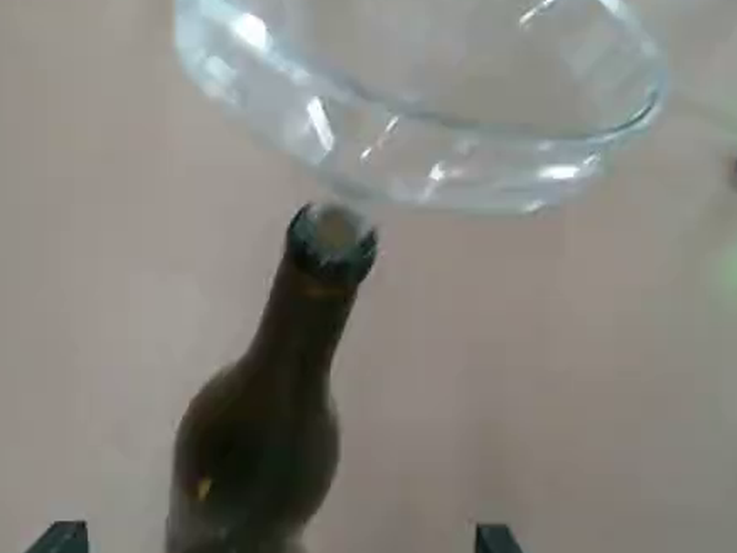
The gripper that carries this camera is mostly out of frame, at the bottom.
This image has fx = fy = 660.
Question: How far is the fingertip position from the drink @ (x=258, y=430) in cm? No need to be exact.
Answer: 13 cm

